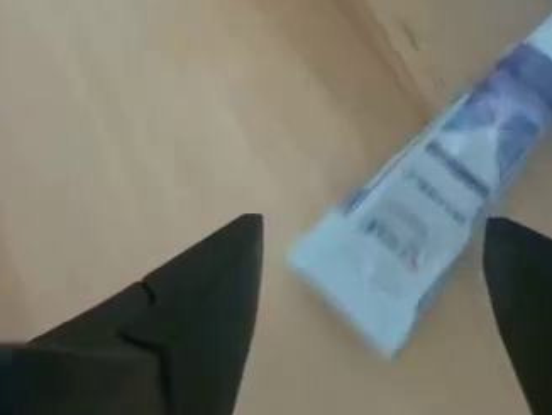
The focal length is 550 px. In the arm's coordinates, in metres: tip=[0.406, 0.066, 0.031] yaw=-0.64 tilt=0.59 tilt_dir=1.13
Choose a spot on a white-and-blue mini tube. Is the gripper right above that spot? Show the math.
White-and-blue mini tube: pixel (452, 178)
Going straight down, the gripper lands at: (389, 241)
Gap right in the image: about 0.016 m
Gap up in the image: about 0.014 m
Image right, in the arm's axes = (cos(yaw), sin(yaw)) = (cos(-0.64), sin(-0.64)) = (0.802, -0.597)
Image up, in the arm's axes = (-sin(yaw), cos(yaw)) = (0.597, 0.802)
Move = gap right * image right + gap up * image up = 0.016 * (0.802, -0.597) + 0.014 * (0.597, 0.802) = (0.021, 0.002) m
Goal = tip + move = (0.406, 0.066) + (0.021, 0.002) = (0.427, 0.068) m
Length of the move = sqrt(0.021^2 + 0.002^2) = 0.021 m
Lined up (within 0.02 m)? 0.021 >= 0.02, so no
